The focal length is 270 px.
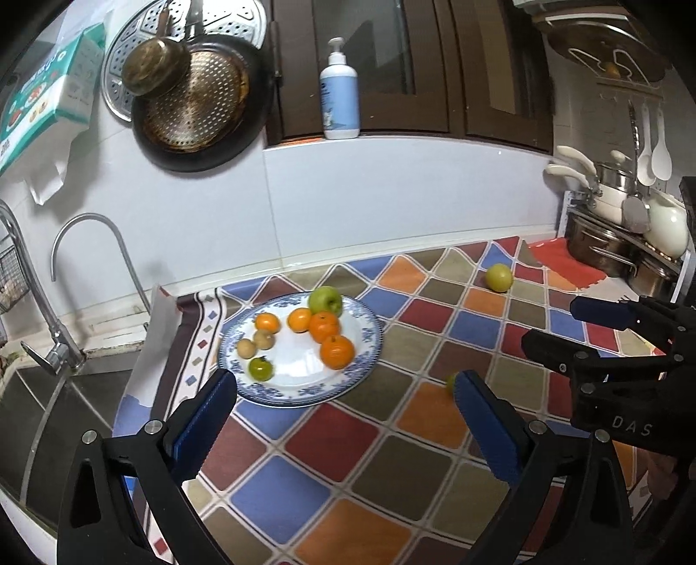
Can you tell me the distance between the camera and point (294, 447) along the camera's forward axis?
0.728 ft

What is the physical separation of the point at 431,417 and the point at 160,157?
1.591ft

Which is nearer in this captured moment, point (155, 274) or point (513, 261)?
point (155, 274)

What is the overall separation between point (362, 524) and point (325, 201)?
1.403 feet

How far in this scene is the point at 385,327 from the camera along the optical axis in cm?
36.6

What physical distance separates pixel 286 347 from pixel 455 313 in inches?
9.74

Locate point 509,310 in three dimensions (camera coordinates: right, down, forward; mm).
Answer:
(261, 25, 367)

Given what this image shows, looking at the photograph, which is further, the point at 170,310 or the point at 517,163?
the point at 517,163

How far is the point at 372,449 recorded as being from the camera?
0.215 meters

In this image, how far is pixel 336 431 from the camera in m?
0.235

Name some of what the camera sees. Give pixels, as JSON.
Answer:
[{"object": "green box", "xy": [48, 91]}]

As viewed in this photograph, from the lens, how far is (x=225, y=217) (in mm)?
386

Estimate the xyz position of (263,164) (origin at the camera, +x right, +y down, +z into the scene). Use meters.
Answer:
(-0.124, -0.200, 0.361)

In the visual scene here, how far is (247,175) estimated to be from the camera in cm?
36.3

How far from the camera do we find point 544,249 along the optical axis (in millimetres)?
531

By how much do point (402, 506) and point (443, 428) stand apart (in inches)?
3.50

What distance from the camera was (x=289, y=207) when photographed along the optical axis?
1.333 feet

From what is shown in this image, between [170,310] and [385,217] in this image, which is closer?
[170,310]
